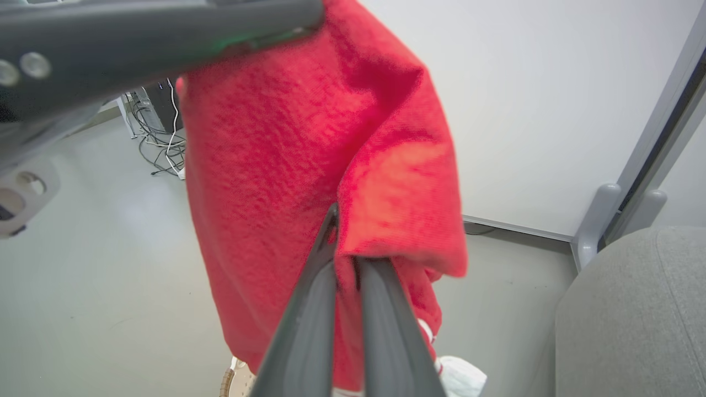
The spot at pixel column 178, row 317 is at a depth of 25.9 in.
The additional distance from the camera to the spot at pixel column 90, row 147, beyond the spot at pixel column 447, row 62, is 43.9 in.
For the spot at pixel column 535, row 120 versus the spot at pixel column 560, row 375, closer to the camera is the spot at pixel column 560, row 375.
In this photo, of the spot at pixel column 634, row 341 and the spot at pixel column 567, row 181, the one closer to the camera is the spot at pixel column 634, row 341.
